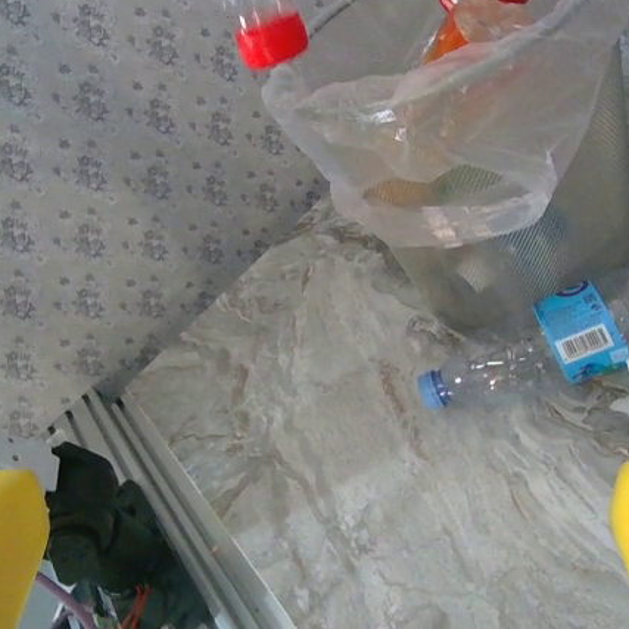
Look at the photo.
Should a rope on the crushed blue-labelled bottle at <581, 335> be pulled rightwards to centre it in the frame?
no
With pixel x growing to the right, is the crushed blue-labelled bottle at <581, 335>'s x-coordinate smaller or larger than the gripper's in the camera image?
larger
